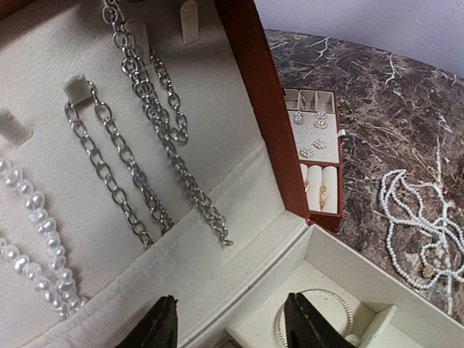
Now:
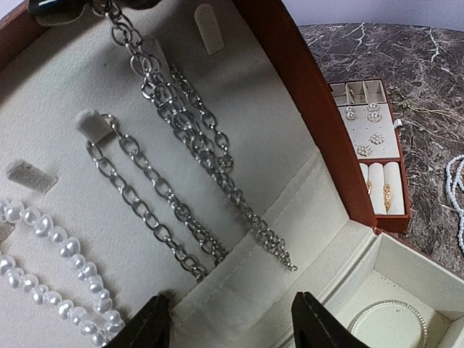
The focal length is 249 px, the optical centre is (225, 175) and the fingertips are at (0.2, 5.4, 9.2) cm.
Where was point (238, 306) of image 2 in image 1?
[179, 275]
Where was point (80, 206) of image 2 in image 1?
[49, 162]
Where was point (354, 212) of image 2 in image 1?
[289, 203]
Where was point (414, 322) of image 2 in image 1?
[341, 311]
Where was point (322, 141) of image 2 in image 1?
[269, 135]
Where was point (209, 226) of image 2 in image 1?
[159, 195]
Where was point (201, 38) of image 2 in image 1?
[182, 29]
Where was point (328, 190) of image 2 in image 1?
[269, 180]
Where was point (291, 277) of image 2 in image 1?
[228, 253]
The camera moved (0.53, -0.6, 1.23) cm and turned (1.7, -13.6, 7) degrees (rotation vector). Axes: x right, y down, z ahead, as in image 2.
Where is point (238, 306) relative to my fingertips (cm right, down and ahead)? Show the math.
In image 1: (179, 275)
Lens distortion: too large to triangulate
Depth by eye ≈ 10.6 cm
Right of the camera ≈ 0.6 cm
Down from the camera ≈ 6.2 cm
Offset = (right, down, depth) - fingertips = (0.6, 6.2, 10.6) - (0.2, 5.4, 9.2) = (0.4, 0.8, 1.4) cm
Would the fingertips close on that exact spot? maybe
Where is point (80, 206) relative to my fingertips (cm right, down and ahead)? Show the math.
In image 1: (49, 162)
Lens distortion: too large to triangulate
Depth by eye ≈ 7.3 cm
Right of the camera ≈ -4.9 cm
Down from the camera ≈ 1.0 cm
Offset = (right, down, depth) - fingertips = (-4.9, 1.0, 7.3) - (0.2, 5.4, 9.2) = (-5.1, -4.4, -1.9) cm
Would the fingertips close on that exact spot? no
